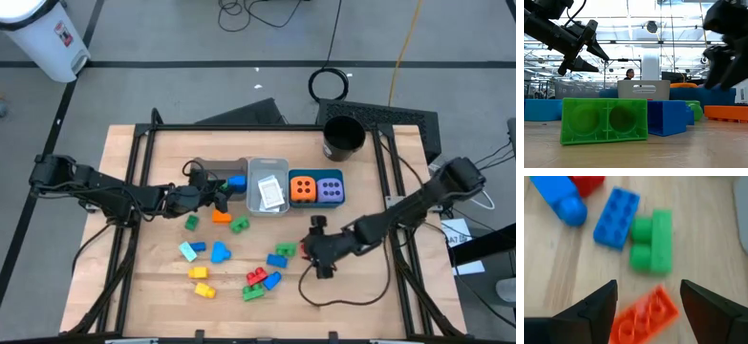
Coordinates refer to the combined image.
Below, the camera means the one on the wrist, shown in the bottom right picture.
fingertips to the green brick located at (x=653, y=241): 5.0 centimeters.
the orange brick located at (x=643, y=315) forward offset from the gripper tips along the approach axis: 1.8 centimeters.
